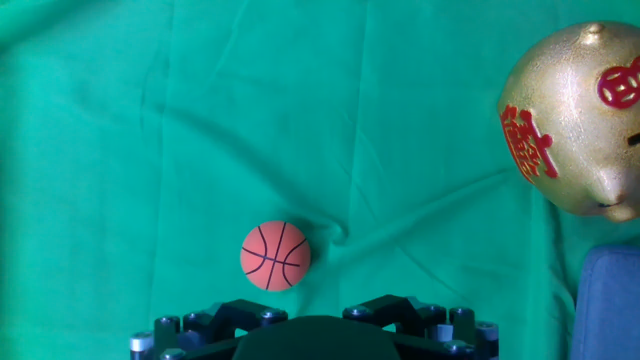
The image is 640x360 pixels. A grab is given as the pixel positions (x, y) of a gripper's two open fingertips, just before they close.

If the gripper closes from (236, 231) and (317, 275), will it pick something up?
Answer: Yes

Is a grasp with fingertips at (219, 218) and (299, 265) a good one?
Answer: No

